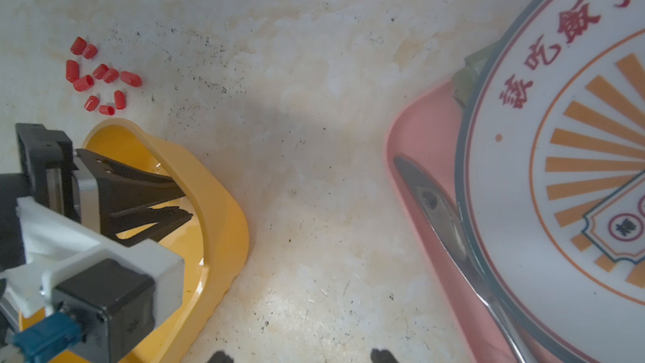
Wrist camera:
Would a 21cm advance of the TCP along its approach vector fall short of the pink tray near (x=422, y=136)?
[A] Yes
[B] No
[B]

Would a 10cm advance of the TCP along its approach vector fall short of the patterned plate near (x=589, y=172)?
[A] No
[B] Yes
[A]

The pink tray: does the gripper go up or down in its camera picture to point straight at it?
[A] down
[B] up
[B]

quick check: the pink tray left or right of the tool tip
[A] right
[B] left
[A]

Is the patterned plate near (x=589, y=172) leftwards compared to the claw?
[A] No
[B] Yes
[A]

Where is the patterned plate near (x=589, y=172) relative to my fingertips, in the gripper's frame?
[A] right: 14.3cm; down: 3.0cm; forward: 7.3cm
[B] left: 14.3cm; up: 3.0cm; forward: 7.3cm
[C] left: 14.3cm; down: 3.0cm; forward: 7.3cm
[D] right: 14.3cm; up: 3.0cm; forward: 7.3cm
[D]

